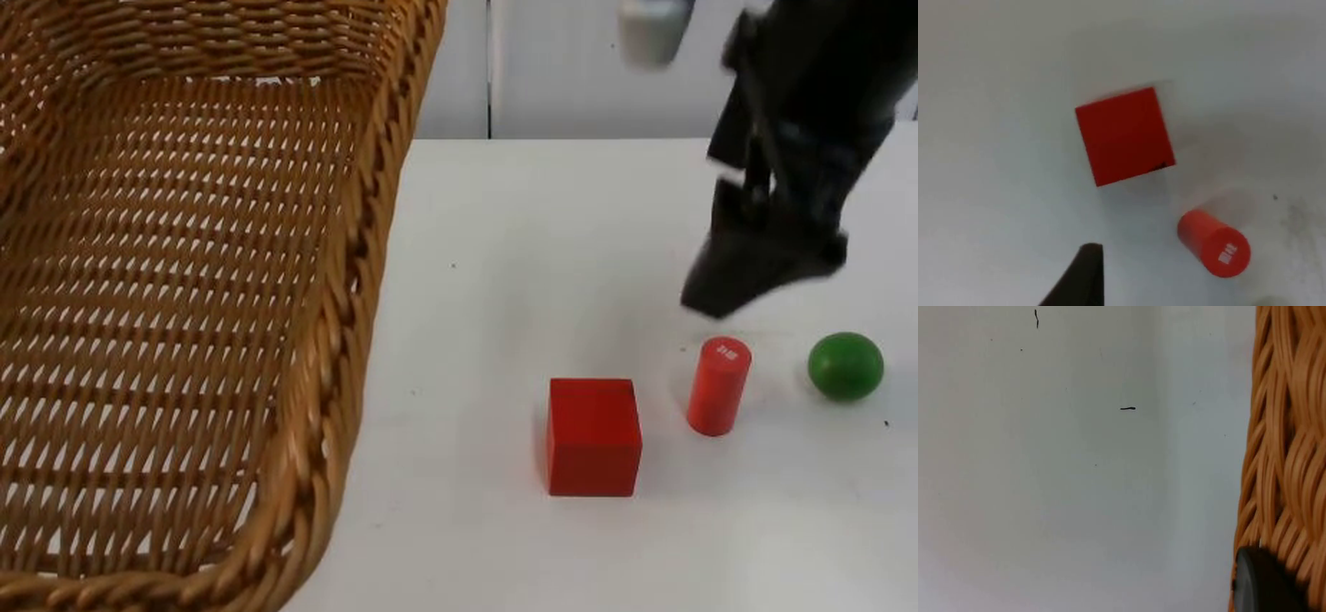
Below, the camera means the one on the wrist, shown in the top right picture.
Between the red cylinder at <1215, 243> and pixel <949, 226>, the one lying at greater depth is pixel <949, 226>.
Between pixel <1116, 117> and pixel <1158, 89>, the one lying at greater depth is pixel <1158, 89>.
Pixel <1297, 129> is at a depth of 0.292 m.
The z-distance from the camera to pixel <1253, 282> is 0.294 m.
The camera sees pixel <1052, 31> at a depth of 0.269 m.
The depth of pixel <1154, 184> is 0.282 m.
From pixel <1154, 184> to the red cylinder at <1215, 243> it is 0.071 m.
